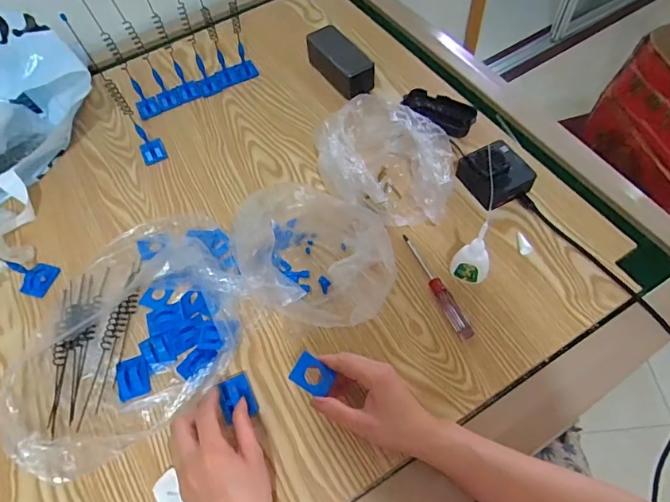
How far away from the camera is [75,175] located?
684 mm

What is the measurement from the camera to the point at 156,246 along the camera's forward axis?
59.3cm

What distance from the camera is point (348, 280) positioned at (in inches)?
21.06

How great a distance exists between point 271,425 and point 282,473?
4.7 cm

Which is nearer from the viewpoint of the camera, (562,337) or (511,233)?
(562,337)

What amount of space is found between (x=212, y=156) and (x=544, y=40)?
1771 millimetres

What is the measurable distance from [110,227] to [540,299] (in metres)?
0.569

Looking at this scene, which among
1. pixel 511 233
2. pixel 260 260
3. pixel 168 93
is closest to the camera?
pixel 260 260

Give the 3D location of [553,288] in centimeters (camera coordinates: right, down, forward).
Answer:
(26.0, 4.5, 53.4)

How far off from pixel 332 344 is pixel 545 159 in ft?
1.330

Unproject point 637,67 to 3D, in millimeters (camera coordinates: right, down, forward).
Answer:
(552, -333, 818)

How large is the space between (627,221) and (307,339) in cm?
44.5

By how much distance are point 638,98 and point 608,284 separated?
1.631ft

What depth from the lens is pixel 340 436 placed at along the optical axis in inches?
18.43

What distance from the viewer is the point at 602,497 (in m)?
0.381

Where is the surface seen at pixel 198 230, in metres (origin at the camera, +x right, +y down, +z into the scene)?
(-0.182, -0.027, 0.600)

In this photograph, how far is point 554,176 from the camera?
61.1 centimetres

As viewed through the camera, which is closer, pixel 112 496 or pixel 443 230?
pixel 112 496

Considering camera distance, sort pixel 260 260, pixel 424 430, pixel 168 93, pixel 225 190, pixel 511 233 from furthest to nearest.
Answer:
pixel 168 93 → pixel 225 190 → pixel 511 233 → pixel 260 260 → pixel 424 430

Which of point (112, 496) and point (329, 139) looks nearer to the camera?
point (112, 496)

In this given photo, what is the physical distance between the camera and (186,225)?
609mm

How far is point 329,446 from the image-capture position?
0.464 m

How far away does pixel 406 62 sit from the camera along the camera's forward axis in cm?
75.4
